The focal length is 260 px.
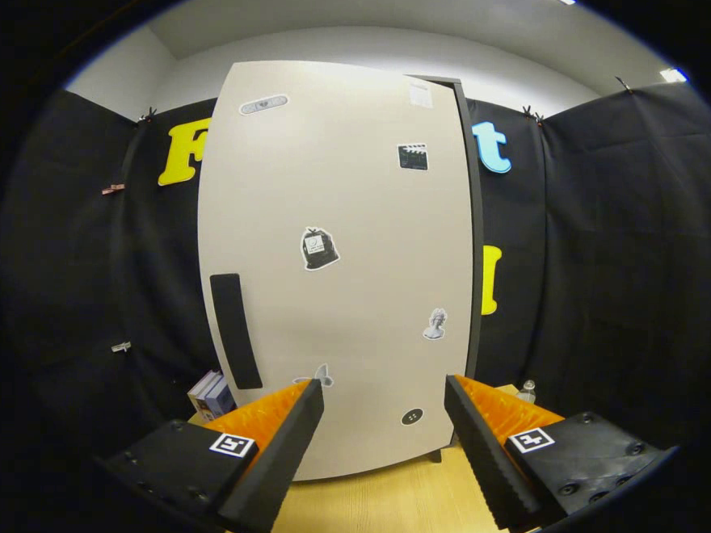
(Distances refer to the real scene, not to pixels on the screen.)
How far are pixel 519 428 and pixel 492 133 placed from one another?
108.2cm

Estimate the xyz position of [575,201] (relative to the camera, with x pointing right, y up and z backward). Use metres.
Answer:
(0.810, 0.288, -0.707)

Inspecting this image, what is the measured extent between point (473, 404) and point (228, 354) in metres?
0.249

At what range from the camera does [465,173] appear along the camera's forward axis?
1.062 feet

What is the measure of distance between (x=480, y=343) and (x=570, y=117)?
112.8cm

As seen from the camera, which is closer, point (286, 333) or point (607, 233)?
point (286, 333)

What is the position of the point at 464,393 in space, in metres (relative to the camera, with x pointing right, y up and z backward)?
(0.054, -0.074, -0.111)

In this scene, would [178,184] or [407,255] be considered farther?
[178,184]

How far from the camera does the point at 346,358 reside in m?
0.294

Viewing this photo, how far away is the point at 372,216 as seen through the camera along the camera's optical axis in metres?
0.290

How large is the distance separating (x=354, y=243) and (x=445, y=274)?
0.129 meters

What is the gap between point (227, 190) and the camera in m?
0.240

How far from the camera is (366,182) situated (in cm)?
28.3

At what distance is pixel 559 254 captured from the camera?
0.814 m

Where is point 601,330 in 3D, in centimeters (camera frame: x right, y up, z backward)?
(83.2, -25.5, -58.5)

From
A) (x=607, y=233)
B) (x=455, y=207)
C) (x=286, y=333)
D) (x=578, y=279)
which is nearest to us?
(x=286, y=333)

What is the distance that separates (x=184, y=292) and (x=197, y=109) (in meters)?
0.768

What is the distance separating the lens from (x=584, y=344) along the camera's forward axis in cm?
65.5

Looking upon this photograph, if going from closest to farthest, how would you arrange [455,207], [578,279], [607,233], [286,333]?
1. [286,333]
2. [455,207]
3. [607,233]
4. [578,279]

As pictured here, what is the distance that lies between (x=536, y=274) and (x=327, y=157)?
3.186ft

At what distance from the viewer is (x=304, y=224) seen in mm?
268

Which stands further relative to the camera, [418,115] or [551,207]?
[551,207]

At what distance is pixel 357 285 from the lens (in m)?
0.291
